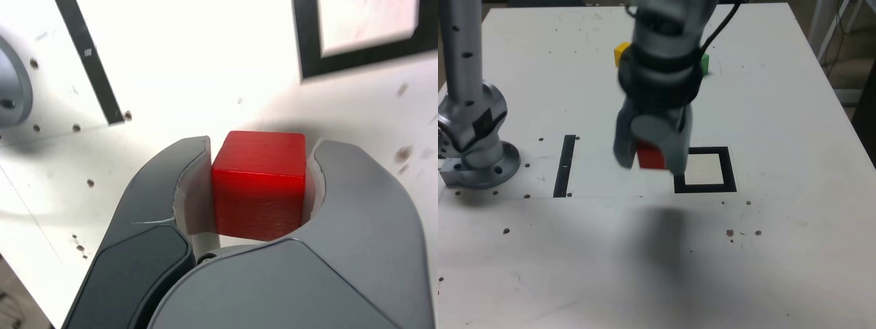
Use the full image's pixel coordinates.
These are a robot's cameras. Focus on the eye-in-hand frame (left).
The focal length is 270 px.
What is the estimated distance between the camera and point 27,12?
0.775ft

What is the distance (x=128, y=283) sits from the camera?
6.2cm

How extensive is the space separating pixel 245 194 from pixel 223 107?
137 mm

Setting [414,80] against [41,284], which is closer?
[414,80]

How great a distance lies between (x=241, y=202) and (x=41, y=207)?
334 millimetres

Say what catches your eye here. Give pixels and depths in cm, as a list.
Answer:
- red cube (258, 185): 11.3 cm

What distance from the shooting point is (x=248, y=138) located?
0.136 meters

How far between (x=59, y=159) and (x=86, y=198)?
0.180 ft

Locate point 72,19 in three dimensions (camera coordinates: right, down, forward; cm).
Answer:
(-12.6, -12.7, 23.1)

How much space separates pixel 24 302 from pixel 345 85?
8.409 feet

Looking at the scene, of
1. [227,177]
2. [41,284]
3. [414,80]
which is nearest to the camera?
[227,177]

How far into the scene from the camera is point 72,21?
0.232 meters

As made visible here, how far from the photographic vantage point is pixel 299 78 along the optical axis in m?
0.215

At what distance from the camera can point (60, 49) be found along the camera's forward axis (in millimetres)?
246

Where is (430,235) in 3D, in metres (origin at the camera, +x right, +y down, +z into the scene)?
(0.204, 0.068, 0.254)

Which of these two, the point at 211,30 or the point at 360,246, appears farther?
the point at 211,30

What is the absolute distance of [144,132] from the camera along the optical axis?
0.266 m

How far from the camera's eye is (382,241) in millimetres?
61
